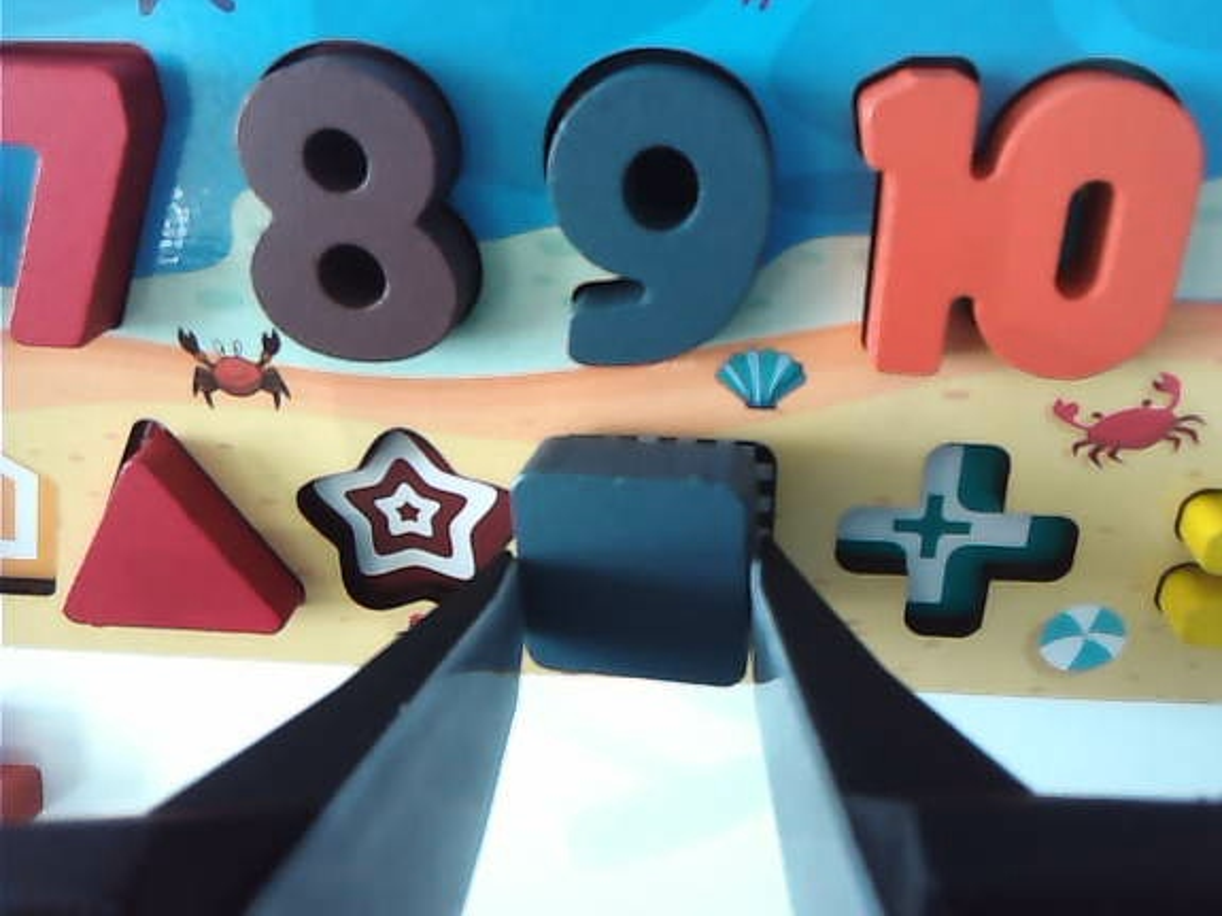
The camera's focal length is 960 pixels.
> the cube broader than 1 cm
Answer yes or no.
yes
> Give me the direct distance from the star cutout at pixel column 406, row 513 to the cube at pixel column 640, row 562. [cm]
5.2
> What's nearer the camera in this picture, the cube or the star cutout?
cube
